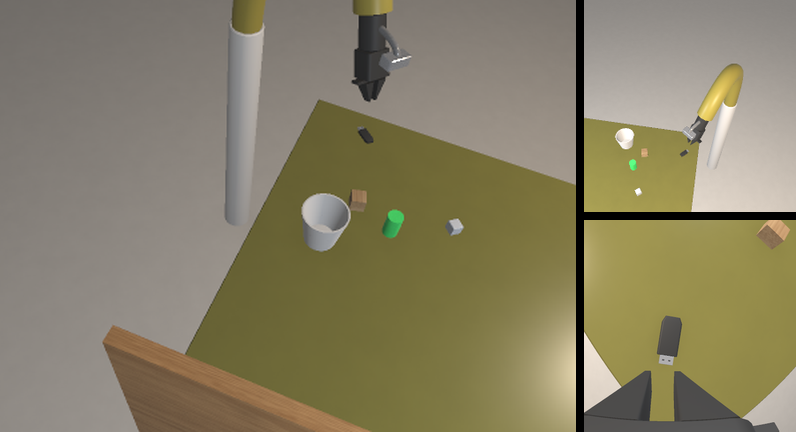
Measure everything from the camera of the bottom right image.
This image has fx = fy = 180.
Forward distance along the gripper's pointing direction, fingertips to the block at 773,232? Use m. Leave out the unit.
0.120
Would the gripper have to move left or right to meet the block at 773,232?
right
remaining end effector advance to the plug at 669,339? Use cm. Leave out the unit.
7.7
